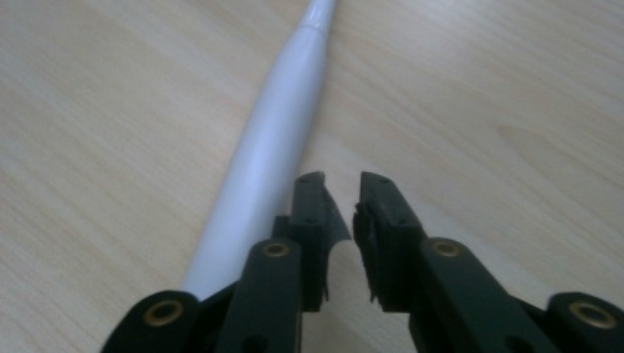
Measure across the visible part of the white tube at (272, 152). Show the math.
Real span ≈ 2.6 cm
Edges: (240, 140), (298, 162)
Span in pixels = √((298 − 240)² + (162 − 140)²) = 62 px
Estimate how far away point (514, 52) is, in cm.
17.1
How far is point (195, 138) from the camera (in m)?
0.14
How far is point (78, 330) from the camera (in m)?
0.12
